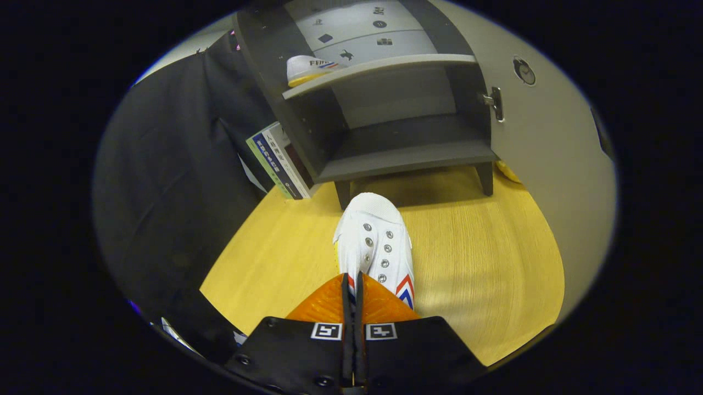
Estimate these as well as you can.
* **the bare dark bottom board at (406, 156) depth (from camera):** 0.298 metres
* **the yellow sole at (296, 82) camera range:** 0.221 metres
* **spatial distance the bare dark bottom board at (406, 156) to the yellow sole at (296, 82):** 0.246 metres
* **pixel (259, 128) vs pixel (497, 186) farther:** Pixel (259, 128)
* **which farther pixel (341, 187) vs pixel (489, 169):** Pixel (341, 187)
